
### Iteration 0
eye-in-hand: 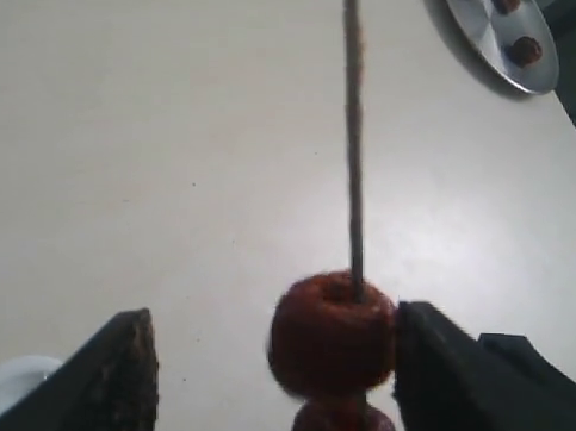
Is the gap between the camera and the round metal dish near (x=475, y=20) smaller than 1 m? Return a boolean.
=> True
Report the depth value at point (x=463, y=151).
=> Roughly 0.530 m from the viewpoint.

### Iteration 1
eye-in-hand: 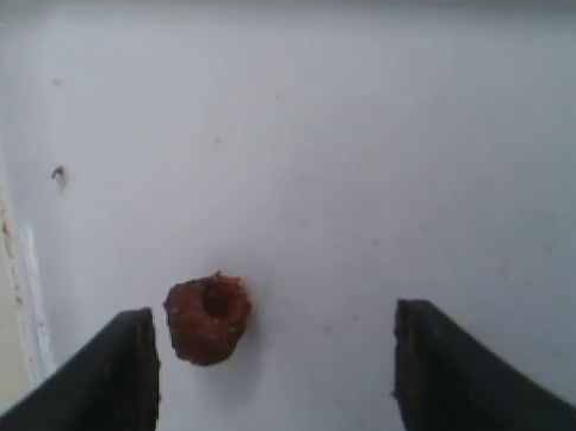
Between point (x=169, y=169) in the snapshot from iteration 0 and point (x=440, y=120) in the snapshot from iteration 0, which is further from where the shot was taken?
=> Point (x=440, y=120) in the snapshot from iteration 0 sits farther back.
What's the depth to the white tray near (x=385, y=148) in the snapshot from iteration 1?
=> That's 0.143 m.
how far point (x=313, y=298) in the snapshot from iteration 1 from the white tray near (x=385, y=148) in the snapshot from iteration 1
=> It comes to 0.048 m.
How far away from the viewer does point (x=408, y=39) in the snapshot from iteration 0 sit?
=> 0.544 m from the camera.
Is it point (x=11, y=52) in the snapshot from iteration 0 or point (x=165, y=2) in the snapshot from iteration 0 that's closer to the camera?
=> That would be point (x=11, y=52) in the snapshot from iteration 0.
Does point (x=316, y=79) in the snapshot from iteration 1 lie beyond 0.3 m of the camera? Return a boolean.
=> False
